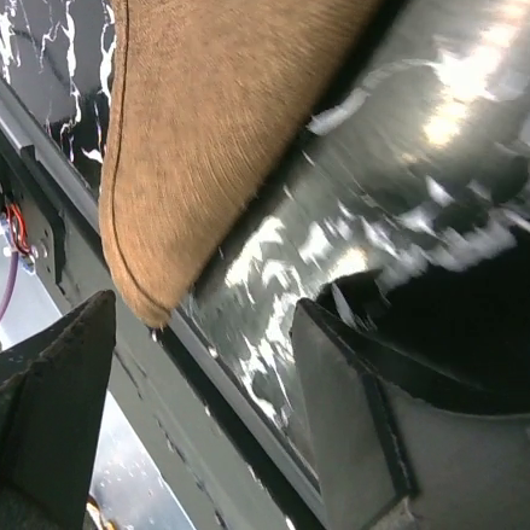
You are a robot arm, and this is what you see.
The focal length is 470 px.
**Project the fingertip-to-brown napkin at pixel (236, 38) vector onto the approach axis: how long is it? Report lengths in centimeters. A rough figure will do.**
3 centimeters

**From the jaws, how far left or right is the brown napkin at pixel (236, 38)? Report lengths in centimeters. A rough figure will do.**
1 centimeter right

